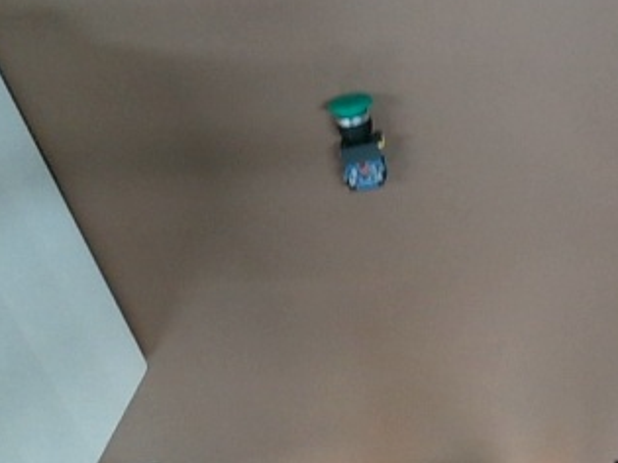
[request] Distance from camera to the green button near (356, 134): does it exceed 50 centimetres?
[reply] yes
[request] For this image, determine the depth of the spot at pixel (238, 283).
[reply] around 74.1 centimetres
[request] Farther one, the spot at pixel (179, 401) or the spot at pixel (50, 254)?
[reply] the spot at pixel (179, 401)
